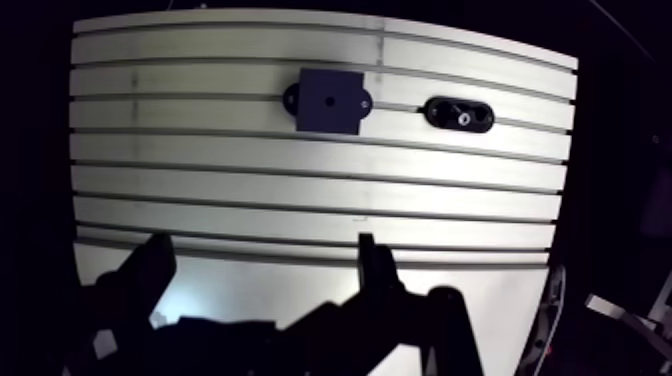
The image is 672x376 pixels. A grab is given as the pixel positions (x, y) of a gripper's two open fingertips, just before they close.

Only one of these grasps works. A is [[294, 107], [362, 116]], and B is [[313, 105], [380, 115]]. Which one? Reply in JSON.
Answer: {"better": "A", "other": "finger_hits_object"}

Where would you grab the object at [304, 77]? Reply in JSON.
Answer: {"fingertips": [[293, 99], [366, 103]]}

